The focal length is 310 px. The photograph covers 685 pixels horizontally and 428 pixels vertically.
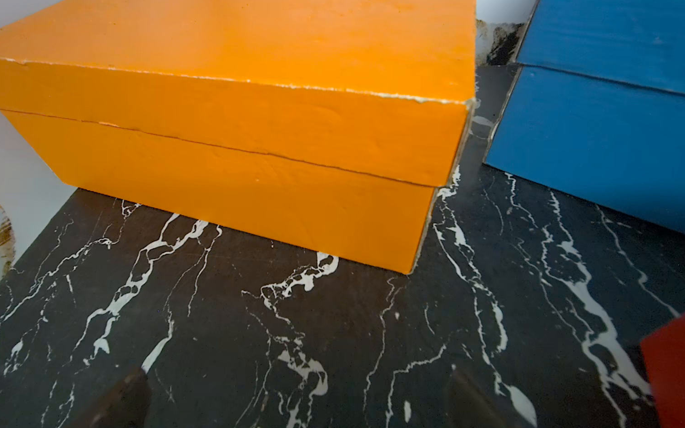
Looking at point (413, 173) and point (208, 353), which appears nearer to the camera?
point (413, 173)

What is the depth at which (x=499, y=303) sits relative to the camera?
19.3 cm

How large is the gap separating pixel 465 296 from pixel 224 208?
0.167 m

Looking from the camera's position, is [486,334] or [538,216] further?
[538,216]

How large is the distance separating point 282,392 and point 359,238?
0.298ft

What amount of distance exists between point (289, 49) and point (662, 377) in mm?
226

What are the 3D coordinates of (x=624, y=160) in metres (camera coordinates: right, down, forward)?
(0.172, -0.031, 0.215)

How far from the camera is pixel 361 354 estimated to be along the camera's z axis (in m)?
0.172

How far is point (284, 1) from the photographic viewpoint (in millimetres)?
197

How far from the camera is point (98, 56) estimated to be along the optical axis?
0.156 meters

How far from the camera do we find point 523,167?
0.255 m

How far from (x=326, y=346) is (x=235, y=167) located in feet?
0.365

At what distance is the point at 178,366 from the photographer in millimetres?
164

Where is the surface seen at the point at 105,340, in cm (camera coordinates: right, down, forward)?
(-14.7, 7.4, 17.1)

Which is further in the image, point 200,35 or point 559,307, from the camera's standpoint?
point 559,307

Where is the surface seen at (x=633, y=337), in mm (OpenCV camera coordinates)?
(150, 61, 183)

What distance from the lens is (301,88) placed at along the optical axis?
0.417ft

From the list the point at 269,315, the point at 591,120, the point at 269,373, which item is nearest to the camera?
the point at 269,373

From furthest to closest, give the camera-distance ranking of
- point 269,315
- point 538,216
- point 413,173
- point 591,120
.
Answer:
point 538,216 → point 591,120 → point 269,315 → point 413,173

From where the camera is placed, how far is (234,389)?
15.8 cm

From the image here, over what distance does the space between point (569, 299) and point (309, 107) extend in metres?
0.181

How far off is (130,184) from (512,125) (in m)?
0.296

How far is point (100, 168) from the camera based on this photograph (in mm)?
220
